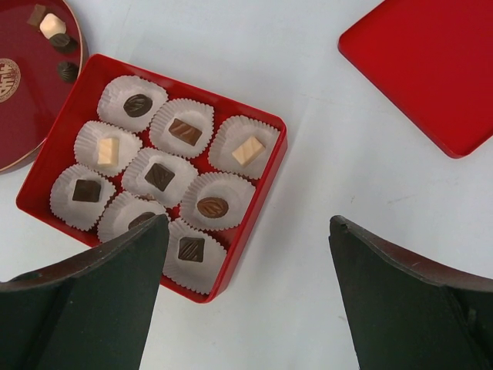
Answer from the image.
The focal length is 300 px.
Annotating this image, I draw a line starting at the gripper and ending at the red lid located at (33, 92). Does it head right or left? Answer: Left.
If the photo is trimmed a little at a time from the bottom, which of the white crinkled paper cup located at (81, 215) or the red lid gets cut off first? Answer: The white crinkled paper cup.
Which side border of the image, left or right, has more space between it and the red lid? Answer: Right.
